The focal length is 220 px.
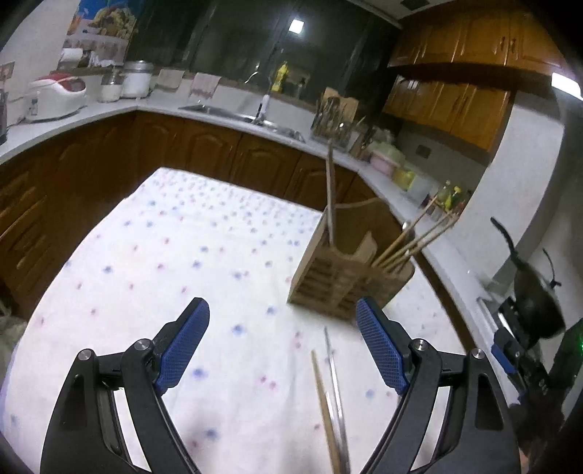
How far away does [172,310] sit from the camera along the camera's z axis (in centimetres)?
24.8

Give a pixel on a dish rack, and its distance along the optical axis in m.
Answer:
[333, 120], 1.386 m

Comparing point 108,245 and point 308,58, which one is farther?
point 308,58

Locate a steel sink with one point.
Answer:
(218, 111)

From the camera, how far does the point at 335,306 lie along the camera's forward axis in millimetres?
320

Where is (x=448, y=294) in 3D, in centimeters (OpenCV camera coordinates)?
(46.9, 15.3, 48.7)

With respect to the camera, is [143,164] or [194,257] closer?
[194,257]

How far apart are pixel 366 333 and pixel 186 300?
23.8cm

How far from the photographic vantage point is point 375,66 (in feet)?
4.599

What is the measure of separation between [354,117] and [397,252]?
162.6 cm

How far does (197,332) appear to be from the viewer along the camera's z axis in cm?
9.6

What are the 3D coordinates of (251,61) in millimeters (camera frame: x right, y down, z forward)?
(-234, -1443, 1394)

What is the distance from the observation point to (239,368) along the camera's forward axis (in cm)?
22.2

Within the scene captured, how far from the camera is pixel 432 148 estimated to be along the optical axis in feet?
4.202

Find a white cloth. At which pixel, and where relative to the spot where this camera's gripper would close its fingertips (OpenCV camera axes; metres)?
(175, 255), offset (-0.162, -0.011, 0.189)

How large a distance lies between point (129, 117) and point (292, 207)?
1.160 m

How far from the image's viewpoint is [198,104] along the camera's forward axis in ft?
4.561

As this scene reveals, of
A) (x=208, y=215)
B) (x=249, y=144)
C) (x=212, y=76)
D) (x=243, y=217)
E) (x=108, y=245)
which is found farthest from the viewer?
(x=212, y=76)

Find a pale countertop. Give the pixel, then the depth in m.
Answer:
[109, 109], 0.777 m

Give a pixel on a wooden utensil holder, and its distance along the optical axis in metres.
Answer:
[335,280], 0.295 metres

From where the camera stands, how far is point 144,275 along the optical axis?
267mm

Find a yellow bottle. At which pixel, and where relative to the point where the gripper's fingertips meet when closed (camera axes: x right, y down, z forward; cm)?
(278, 76), offset (-1.4, -123.2, 120.4)

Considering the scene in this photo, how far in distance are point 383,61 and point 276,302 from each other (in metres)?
2.172
